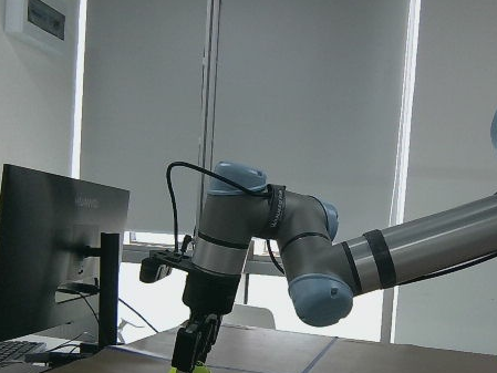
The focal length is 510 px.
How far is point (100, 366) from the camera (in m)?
0.913
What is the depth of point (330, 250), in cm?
64.2
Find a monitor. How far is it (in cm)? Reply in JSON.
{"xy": [61, 224], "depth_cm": 105.9}
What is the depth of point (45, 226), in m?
1.005
